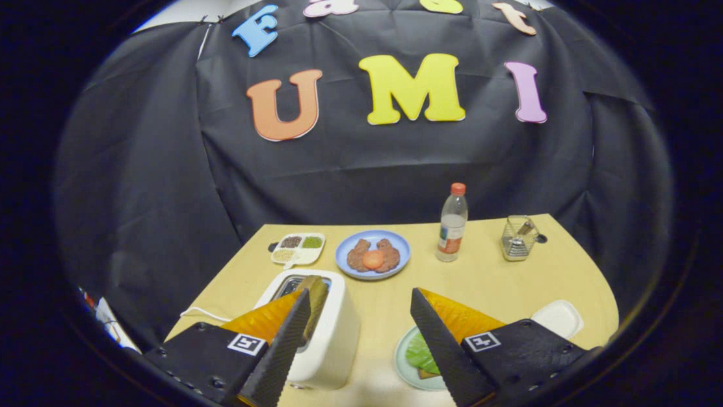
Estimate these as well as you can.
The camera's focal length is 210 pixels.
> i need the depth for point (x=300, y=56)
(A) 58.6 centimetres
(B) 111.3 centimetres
(A)
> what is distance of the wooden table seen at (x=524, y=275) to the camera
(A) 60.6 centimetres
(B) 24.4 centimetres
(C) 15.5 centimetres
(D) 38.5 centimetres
(D)
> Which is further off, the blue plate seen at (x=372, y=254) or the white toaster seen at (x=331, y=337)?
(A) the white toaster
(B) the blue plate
(B)
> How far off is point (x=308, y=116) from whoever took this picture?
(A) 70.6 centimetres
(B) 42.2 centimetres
(A)
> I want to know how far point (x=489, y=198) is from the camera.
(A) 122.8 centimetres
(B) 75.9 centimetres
(B)
